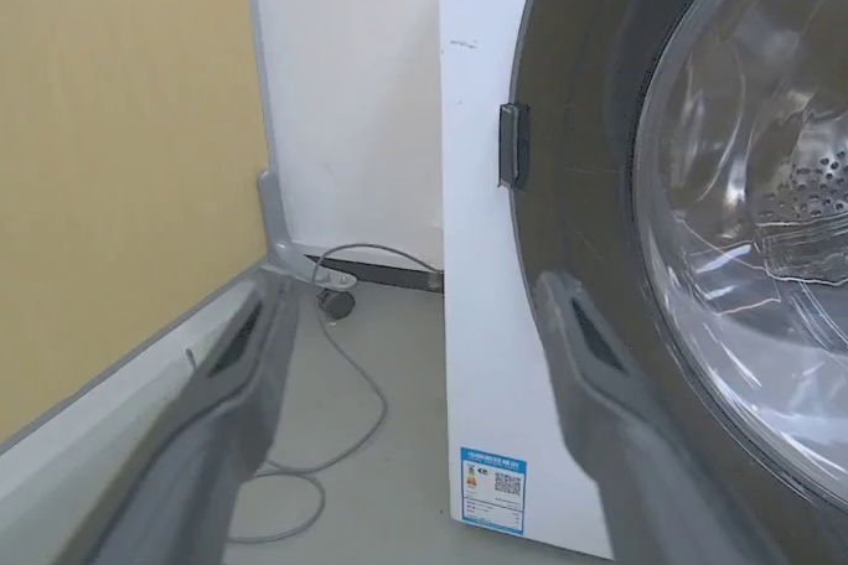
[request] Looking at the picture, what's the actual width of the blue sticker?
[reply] 6.7 cm.
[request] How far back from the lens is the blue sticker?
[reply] 62.6 cm.
